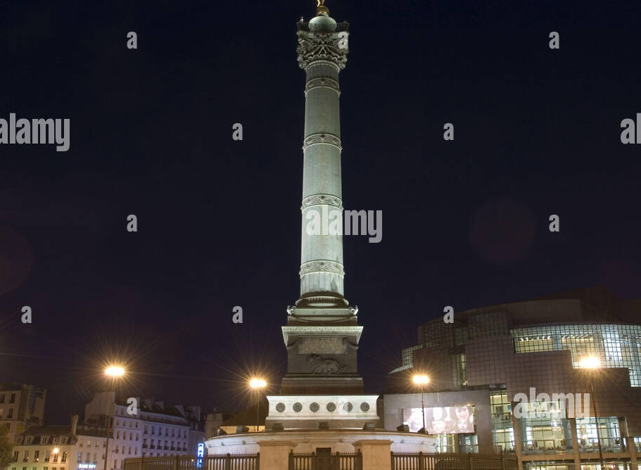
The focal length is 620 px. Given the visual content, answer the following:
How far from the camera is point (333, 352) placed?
35.2m

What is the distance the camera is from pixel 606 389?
77433mm

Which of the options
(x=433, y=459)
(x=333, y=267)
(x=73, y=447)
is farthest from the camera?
(x=73, y=447)

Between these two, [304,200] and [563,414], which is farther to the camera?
[563,414]

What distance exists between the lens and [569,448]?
75.0 m

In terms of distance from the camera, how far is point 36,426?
77.7m

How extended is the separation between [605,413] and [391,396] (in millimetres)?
27116

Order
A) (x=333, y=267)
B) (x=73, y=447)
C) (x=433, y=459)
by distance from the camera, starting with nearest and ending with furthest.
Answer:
(x=433, y=459) → (x=333, y=267) → (x=73, y=447)

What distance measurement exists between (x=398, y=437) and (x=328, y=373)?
5.61 m

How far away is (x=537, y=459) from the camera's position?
2913 inches

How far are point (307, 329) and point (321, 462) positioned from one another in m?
13.0

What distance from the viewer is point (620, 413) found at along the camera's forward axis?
76525mm

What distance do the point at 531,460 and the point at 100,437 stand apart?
53.9 m

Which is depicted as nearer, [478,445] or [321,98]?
[321,98]

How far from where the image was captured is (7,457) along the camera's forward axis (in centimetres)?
5972

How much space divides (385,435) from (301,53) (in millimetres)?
28067

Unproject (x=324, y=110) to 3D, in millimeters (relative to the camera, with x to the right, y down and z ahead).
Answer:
(269, -8482, 42633)

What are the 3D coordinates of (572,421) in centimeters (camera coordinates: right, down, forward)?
(3032, 2238, 7295)

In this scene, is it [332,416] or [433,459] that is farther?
[332,416]

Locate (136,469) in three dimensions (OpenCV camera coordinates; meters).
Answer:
(-7.35, 9.42, 24.92)

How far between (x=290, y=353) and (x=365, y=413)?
5.44 m

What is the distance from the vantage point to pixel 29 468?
71355 mm

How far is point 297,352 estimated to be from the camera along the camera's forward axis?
35.4 m
